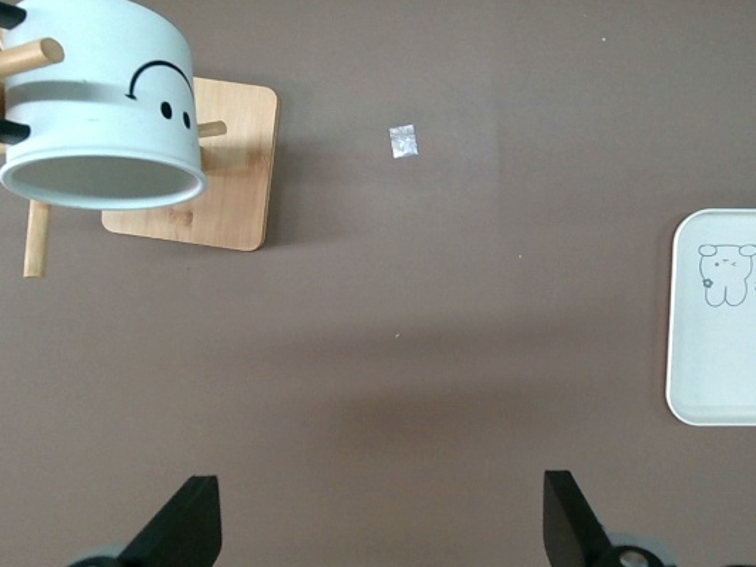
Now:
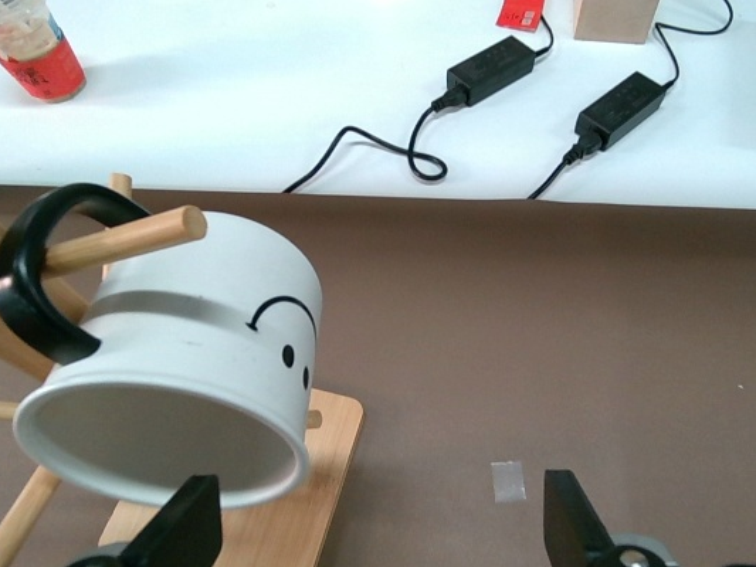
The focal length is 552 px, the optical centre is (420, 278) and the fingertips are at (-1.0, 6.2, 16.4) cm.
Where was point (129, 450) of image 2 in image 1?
[88, 182]
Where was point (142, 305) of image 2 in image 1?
[44, 94]
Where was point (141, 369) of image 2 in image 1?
[66, 145]
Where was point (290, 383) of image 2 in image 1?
[173, 130]
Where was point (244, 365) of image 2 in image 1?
[135, 127]
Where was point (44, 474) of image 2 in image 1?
[37, 203]
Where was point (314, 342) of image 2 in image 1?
[188, 87]
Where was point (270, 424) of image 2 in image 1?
[166, 161]
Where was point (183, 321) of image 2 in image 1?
[79, 103]
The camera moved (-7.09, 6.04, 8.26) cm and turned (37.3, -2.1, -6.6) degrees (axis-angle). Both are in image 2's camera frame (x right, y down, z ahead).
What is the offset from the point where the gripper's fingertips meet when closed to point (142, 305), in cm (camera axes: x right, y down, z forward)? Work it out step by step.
Same point in image 1: (44, 94)
Lens distortion: small
With the camera's turn undone = (44, 94) rotated by (-37.3, 2.1, 6.6) degrees = (82, 425)
Disparity in y = 425 - 305 = 120 px
Pixels from centre = 425 - 278 = 147 px
Depth = (focal length × move down - pixels from centre × move ahead) / disparity = (552 × 6.04 - 147 × 8.26) / 120 = (3334.08 - 1214.22) / 120 = 2119.86 / 120 = 17.7 cm
Right of the camera = (x - centre x) × depth / focal length = (142 - 420) × 17.7 / 552 = -8.9 cm
Down from the camera = (y - centre y) × depth / focal length = (305 - 278) × 17.7 / 552 = 0.9 cm
Offset = (right, down, depth) - fingertips = (-8.9, 0.9, 17.7) - (-1.0, 6.2, 16.4) = (-7.9, -5.3, 1.3) cm
Between the fingers? no
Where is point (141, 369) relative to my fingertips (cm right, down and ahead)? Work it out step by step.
Same point in image 1: (66, 145)
Lens distortion: small
With the camera's turn undone = (66, 145) rotated by (-37.3, 2.1, 6.6) degrees = (78, 477)
Disparity in y = 477 - 369 = 108 px
Pixels from centre = 477 - 278 = 199 px
Depth = (focal length × move down - pixels from centre × move ahead) / disparity = (552 × 6.04 - 199 × 8.26) / 108 = (3334.08 - 1643.74) / 108 = 1690.34 / 108 = 15.7 cm
Right of the camera = (x - centre x) × depth / focal length = (141 - 420) × 15.7 / 552 = -7.9 cm
Down from the camera = (y - centre y) × depth / focal length = (369 - 278) × 15.7 / 552 = 2.6 cm
Offset = (right, down, depth) - fingertips = (-7.9, 2.6, 15.7) - (-1.0, 6.2, 16.4) = (-6.9, -3.6, -0.7) cm
Between the fingers? no
